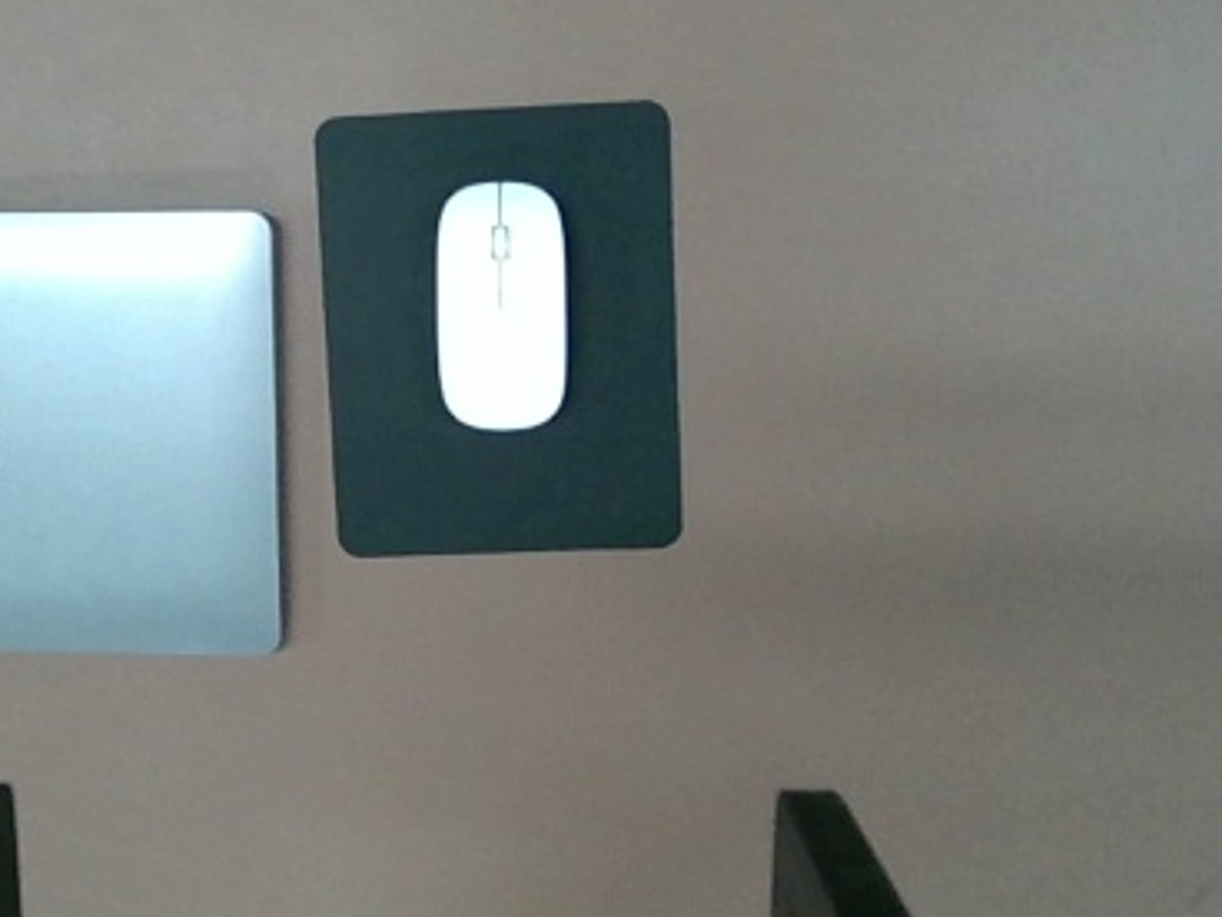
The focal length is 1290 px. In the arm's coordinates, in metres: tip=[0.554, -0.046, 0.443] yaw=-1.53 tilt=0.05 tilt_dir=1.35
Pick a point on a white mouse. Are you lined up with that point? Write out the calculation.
White mouse: at (499, 237)
Where the gripper would land: (502, 433)
Error right in the image ≈ 0.001 m
Error up in the image ≈ 0.090 m
Image right, in the arm's axes = (cos(yaw), sin(yaw)) = (cos(-1.53), sin(-1.53)) = (0.041, -0.999)
Image up, in the arm's axes = (-sin(yaw), cos(yaw)) = (0.999, 0.041)
Move = error right × image right + error up × image up = 0.001 × (0.041, -0.999) + 0.090 × (0.999, 0.041) = (0.090, 0.003) m
Goal = tip + move = (0.554, -0.046) + (0.090, 0.003) = (0.644, -0.043) m
Distance to move = √(0.090² + 0.003²) = 0.090 m
Lined up (within 0.02 m)? 0.090 ≥ 0.02, so no
